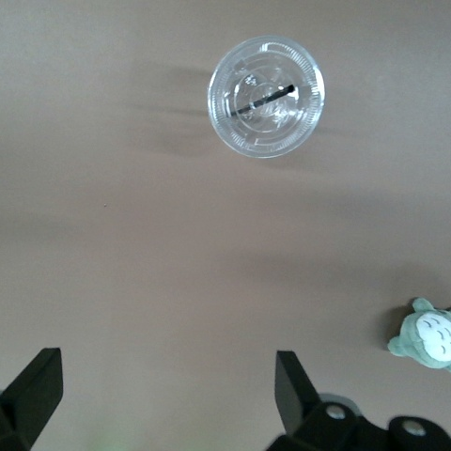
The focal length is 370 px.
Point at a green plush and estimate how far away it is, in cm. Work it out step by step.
Pixel: (433, 337)
Opposite edges: (425, 366), (442, 310)
Size in pixels = sqrt((442 - 425)**2 + (366 - 310)**2) = 59 px
Real size ~ 7.9 cm
Depth = focal length * real size / size in pixels = 370 * 7.9 / 59 = 49.5 cm
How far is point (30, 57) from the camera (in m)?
0.425
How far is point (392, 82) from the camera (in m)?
0.428
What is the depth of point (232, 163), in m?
0.462
